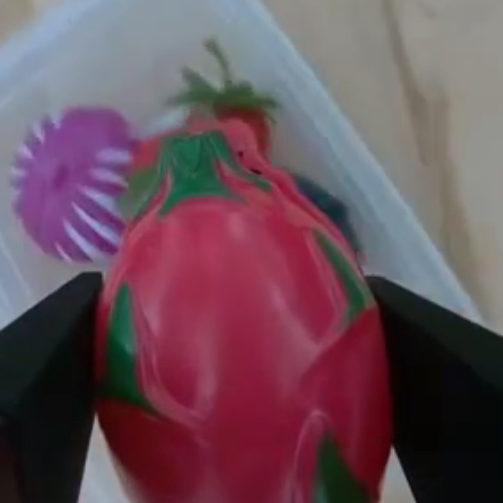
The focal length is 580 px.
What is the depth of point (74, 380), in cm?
7.8
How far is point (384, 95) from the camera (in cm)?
21.4
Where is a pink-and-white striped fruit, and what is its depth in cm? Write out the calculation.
Location: (75, 148)
Edge pixels: (59, 258), (80, 108)
Size in the image = √((80 − 59)² + (258 − 108)²) = 151 px
True size ≈ 5.2 cm
Depth = focal length × true size / size in the image = 580 × 5.2 / 151 = 20.0 cm
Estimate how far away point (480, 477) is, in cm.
7.0
